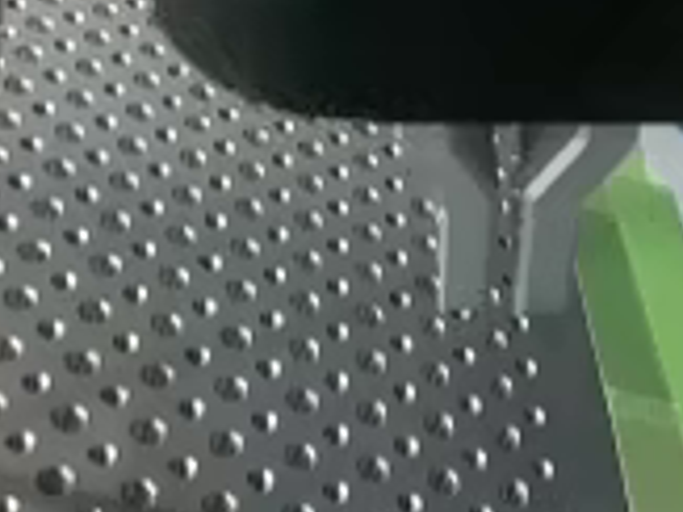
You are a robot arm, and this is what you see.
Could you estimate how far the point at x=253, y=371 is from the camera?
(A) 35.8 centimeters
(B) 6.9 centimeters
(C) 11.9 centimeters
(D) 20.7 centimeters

A

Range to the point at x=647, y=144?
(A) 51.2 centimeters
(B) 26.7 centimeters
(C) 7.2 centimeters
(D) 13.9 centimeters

A

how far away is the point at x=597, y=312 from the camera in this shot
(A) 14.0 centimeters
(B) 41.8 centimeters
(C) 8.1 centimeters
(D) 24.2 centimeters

B

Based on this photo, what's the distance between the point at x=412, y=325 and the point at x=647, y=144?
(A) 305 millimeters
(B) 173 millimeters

B

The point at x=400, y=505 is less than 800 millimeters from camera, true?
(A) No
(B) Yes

B

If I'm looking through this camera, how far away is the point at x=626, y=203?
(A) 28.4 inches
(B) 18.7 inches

B

